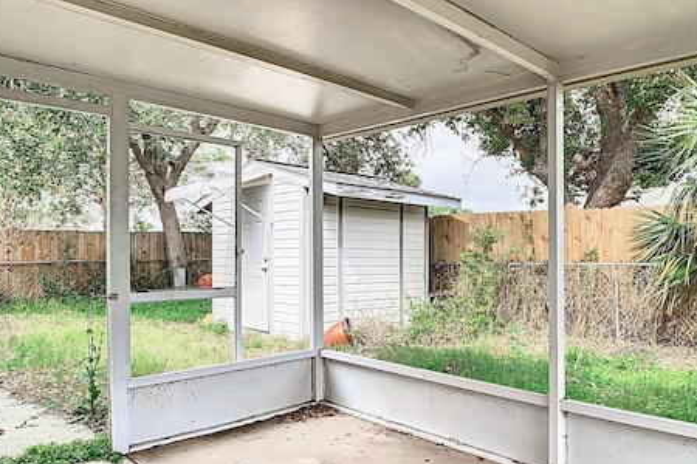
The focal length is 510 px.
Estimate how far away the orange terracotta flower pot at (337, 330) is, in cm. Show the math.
Edges: (344, 317), (344, 345)
Real span ~ 29.8 cm
Apparent span = 345 - 317 = 28 px
Depth = focal length * real span / apparent span = 510 * 29.8 / 28 = 542.8 cm
